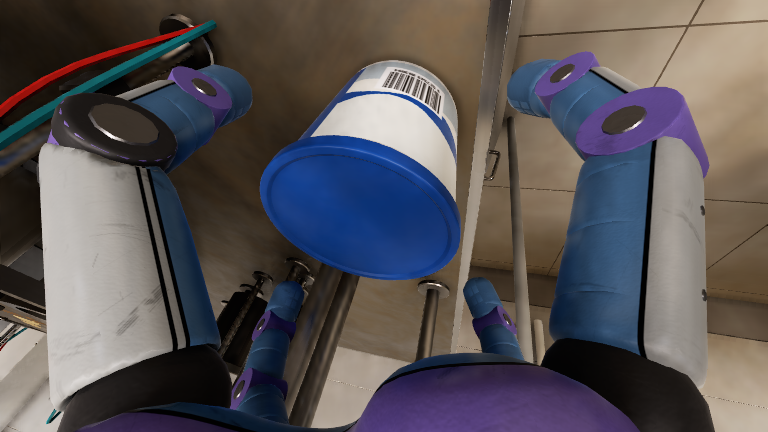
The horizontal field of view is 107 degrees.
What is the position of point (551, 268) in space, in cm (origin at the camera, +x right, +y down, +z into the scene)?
(94.9, 29.7, 163.6)

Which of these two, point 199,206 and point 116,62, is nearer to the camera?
point 116,62

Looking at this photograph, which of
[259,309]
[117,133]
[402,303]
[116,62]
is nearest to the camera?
[117,133]

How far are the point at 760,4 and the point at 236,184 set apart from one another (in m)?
1.219

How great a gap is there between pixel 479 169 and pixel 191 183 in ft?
1.305

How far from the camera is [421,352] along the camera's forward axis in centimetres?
41.1

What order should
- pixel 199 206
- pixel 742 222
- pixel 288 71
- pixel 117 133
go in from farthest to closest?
1. pixel 742 222
2. pixel 199 206
3. pixel 288 71
4. pixel 117 133

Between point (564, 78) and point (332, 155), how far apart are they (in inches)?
3.90

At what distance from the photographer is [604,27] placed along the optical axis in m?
0.783

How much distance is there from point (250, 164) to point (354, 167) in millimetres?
261

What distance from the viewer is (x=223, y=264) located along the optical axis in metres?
0.636

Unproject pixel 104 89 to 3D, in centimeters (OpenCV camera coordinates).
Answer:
(-17.8, -8.1, 18.4)

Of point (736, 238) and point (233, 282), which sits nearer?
point (233, 282)

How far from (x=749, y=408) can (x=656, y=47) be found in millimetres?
1539

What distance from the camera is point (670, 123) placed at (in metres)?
0.062

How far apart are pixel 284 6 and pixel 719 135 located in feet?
4.401

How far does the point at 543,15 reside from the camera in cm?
79.5

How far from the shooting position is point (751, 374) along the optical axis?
1.274 m

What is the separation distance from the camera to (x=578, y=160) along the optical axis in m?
1.096

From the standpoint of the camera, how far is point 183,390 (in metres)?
0.047

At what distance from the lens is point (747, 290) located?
1401 mm

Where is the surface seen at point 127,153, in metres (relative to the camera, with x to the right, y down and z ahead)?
(-0.057, -0.014, 0.064)

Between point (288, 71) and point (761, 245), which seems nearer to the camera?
point (288, 71)
